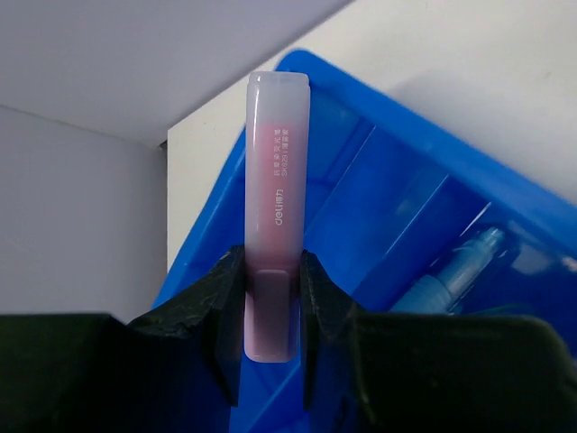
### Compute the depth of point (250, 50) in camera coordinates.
Roughly 29.8 centimeters.

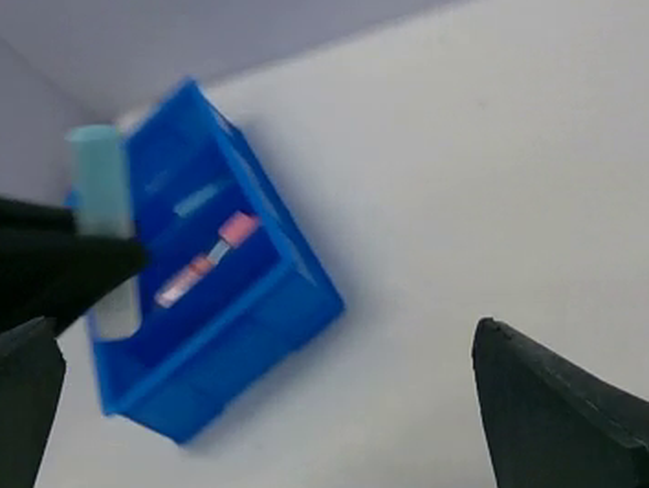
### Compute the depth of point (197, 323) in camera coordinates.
Roughly 63.9 centimeters.

